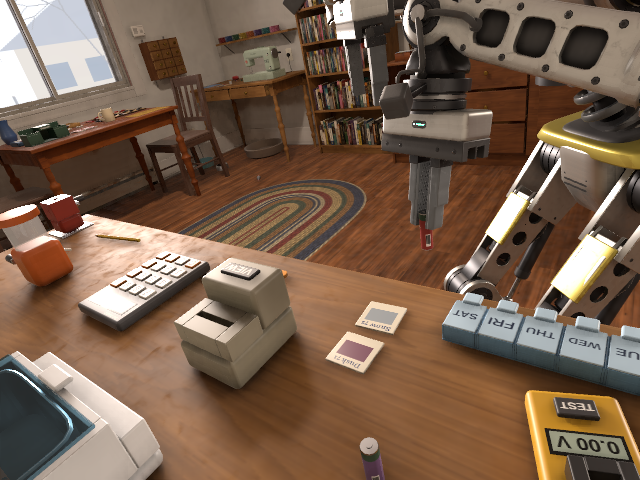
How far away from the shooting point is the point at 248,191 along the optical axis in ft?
10.985

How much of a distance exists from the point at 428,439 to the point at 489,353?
0.403 ft

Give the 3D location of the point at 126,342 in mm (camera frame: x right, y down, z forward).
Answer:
(-267, 141, 556)

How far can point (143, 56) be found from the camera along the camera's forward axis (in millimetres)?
3790

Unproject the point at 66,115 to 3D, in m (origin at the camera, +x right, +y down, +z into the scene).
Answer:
(-2.101, -1.032, 3.342)

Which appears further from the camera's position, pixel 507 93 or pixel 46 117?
pixel 46 117

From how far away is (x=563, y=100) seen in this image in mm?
2411

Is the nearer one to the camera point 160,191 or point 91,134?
point 91,134

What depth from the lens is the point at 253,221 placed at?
2760 millimetres

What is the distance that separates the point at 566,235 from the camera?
1.931 m

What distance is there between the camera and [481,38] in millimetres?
365

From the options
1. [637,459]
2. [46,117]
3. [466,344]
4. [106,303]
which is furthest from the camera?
[46,117]

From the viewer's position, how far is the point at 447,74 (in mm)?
397

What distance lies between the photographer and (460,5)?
0.362 metres

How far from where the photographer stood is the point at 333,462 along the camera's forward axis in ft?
1.147

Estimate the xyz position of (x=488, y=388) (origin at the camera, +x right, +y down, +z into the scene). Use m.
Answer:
(0.162, 0.142, 0.387)

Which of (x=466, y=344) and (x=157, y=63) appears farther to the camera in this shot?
(x=157, y=63)

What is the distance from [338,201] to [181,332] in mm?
2381

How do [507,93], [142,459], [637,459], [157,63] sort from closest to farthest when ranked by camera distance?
1. [637,459]
2. [142,459]
3. [507,93]
4. [157,63]

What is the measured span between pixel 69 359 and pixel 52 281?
28.4cm

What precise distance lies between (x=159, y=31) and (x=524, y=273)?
4124 millimetres

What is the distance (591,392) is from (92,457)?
0.428 m

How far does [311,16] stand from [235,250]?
3207mm
